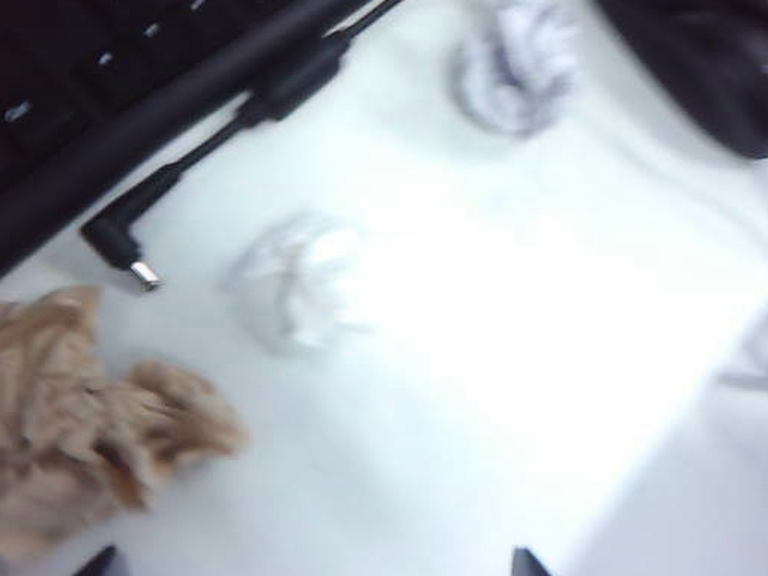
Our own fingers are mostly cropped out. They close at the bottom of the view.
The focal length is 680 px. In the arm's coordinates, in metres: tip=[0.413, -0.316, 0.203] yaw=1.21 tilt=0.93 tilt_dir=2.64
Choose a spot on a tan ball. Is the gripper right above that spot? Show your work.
Tan ball: at (60, 423)
Spot straight below the gripper: (273, 568)
Offset right in the picture ≈ -0.054 m
Offset up in the picture ≈ 0.029 m
Picture right, in the arm's axes = (cos(yaw), sin(yaw)) = (cos(1.21), sin(1.21)) = (0.353, 0.936)
Picture up, in the arm's axes = (-sin(yaw), cos(yaw)) = (-0.936, 0.353)
Move = offset right × picture right + offset up × picture up = -0.054 × (0.353, 0.936) + 0.029 × (-0.936, 0.353) = (-0.046, -0.040) m
New position = tip + move = (0.413, -0.316) + (-0.046, -0.040) = (0.367, -0.356) m
Length of the move = √((-0.046)² + (-0.040)²) = 0.061 m
Lined up (within 0.02 m)? 0.061 ≥ 0.02, so no
